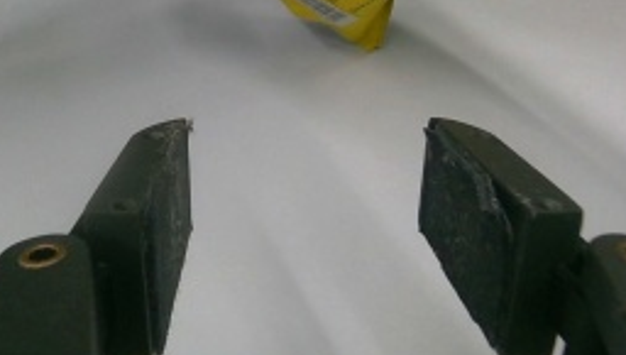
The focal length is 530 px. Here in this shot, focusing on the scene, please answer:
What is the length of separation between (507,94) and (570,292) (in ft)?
0.546

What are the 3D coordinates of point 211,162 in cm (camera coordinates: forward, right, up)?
(21.3, -4.1, 0.6)

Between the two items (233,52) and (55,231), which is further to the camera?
(233,52)

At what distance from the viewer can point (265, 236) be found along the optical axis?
7.59 inches

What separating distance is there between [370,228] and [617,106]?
0.368 ft

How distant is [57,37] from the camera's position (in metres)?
0.266

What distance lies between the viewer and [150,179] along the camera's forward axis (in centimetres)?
7.8

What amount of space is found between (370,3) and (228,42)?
0.257ft

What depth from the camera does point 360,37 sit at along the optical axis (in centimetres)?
23.8

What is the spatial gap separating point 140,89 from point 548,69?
0.592 ft

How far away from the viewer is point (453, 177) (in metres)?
0.093

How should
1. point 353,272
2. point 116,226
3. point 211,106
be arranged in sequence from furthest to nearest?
point 211,106, point 353,272, point 116,226

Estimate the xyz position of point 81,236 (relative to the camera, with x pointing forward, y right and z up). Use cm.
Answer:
(7.0, -3.1, -0.8)

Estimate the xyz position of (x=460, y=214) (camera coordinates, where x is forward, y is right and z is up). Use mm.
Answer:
(91, 24, -6)

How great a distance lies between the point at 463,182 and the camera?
90 millimetres

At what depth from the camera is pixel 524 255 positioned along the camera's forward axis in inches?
2.95

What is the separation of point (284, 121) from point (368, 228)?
0.199 ft

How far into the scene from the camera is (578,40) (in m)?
0.241

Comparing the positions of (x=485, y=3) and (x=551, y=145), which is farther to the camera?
(x=485, y=3)

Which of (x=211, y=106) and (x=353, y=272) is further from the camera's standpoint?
(x=211, y=106)

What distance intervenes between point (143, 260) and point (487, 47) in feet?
0.687

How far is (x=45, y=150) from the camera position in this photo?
22.3cm

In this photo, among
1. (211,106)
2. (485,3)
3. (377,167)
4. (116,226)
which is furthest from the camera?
(485,3)
